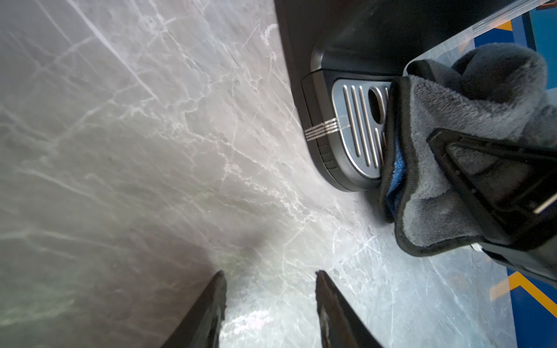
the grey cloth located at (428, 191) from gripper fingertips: 13.7 cm
